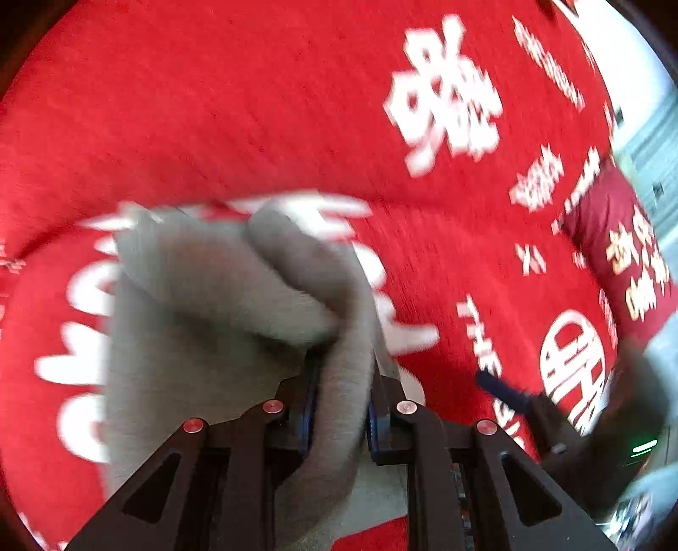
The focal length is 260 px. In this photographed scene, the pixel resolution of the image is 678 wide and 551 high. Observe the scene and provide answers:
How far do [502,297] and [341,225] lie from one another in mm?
243

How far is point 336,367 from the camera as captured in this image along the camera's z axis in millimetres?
92

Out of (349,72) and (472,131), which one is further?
(472,131)

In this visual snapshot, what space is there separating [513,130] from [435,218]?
19.5cm

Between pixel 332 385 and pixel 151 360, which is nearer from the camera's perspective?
pixel 332 385

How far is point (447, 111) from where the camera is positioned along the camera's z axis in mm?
217

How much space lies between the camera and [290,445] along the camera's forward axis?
0.222 feet

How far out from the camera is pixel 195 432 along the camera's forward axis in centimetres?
6.4

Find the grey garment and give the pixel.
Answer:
[237,296]

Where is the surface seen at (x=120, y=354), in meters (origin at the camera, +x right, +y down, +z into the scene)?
(-0.145, 0.046, 0.125)

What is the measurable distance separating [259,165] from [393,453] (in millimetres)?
218

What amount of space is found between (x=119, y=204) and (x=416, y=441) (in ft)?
0.92

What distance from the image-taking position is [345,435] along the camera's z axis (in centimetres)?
7.3

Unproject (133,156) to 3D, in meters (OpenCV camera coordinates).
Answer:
(-0.161, -0.103, 0.140)

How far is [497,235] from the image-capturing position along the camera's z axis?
0.40m

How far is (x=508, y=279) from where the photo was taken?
34.5cm

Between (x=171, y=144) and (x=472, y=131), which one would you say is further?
(x=472, y=131)

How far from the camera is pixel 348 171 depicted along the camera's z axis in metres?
0.24
